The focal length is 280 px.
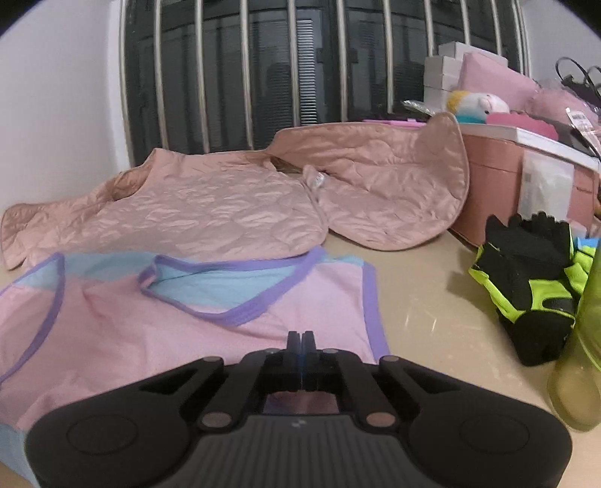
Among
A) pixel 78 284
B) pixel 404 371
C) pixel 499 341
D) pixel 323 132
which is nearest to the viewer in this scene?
pixel 404 371

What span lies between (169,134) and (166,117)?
5.8 cm

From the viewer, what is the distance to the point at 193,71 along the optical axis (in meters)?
0.647

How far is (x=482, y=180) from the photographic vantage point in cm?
25.4

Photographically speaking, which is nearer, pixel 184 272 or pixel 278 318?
pixel 278 318

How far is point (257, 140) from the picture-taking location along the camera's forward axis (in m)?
0.737

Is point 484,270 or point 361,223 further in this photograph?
point 361,223

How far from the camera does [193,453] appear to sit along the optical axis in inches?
1.64

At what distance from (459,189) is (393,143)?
22.6 cm

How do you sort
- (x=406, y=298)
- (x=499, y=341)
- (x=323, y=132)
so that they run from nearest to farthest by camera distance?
(x=499, y=341) → (x=406, y=298) → (x=323, y=132)

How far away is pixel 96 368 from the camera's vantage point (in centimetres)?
15.2

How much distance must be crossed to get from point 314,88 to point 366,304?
0.796 m

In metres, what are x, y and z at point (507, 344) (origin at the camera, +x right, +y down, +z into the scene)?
(0.153, 0.054, 0.162)

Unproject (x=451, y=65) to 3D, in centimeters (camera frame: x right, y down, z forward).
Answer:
(34.7, -47.6, 44.4)

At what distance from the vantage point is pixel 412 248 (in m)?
0.295

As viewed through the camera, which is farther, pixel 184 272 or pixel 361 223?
pixel 361 223

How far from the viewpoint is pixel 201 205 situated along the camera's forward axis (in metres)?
0.446

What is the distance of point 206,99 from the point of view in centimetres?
64.8

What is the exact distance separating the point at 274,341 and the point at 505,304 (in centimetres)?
17.4

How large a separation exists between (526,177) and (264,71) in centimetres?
77.9

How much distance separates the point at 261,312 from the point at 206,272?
0.084 meters

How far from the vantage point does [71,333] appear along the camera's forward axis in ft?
0.595

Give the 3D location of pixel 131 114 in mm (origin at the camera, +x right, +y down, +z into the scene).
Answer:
(-549, -508, 672)
